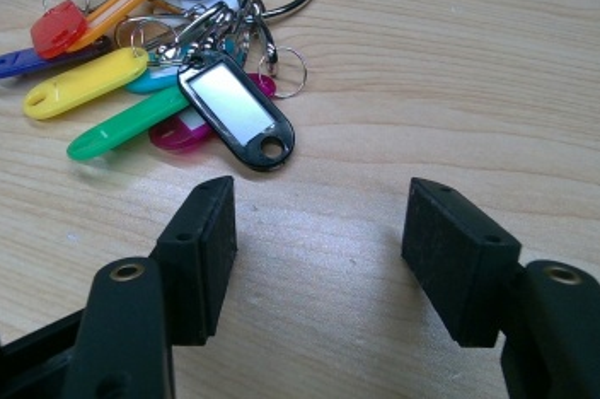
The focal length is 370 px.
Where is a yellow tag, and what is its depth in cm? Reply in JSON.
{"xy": [101, 75], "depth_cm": 13.2}
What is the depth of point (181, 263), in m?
0.07
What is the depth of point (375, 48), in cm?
15.3
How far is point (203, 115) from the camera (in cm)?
12.2
